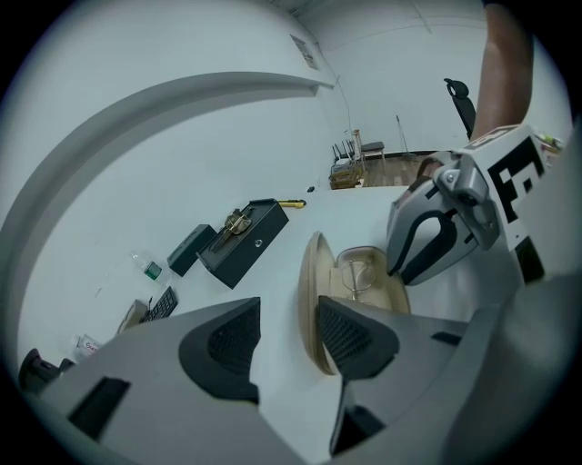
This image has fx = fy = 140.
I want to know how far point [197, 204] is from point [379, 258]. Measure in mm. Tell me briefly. My estimate is 762 mm.
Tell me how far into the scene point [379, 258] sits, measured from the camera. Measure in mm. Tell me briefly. It's roughly 184 mm from the lens.
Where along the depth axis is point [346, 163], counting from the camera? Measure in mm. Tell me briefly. Close to 1572 mm.
